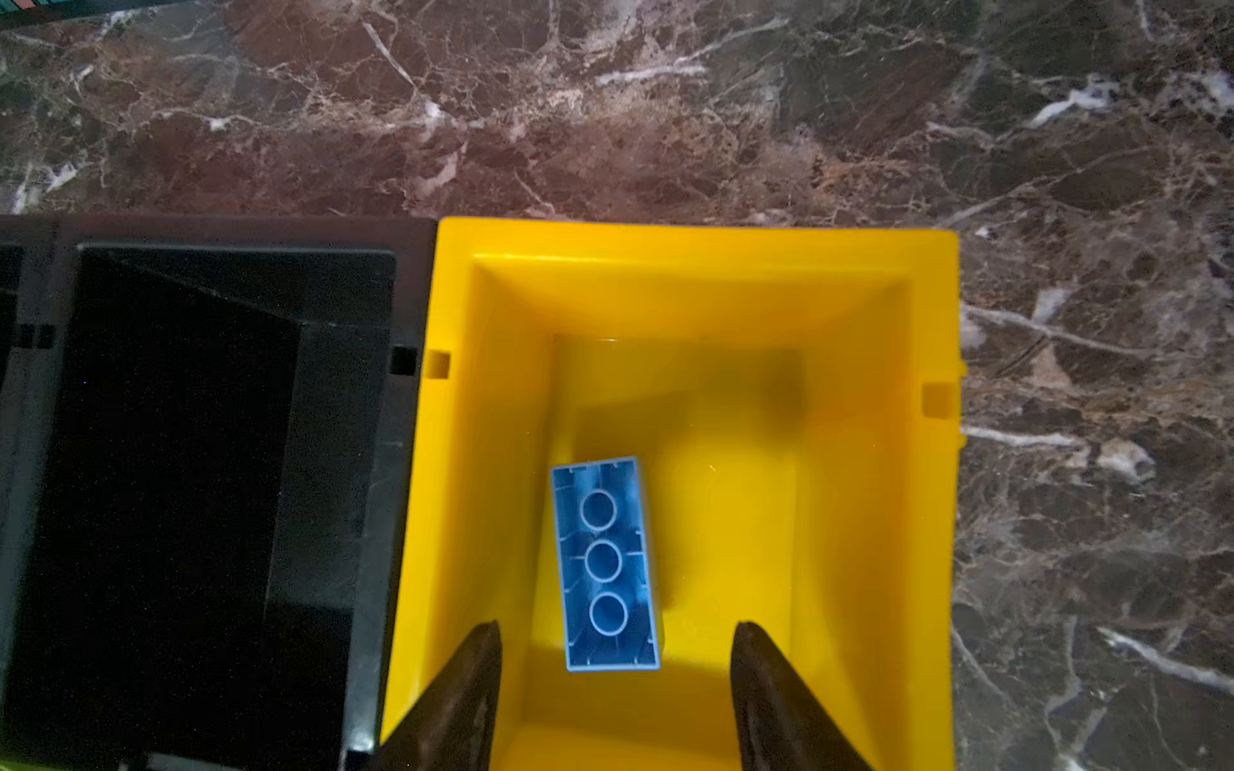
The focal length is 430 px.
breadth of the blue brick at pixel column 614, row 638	3 centimetres
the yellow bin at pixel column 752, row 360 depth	17 centimetres
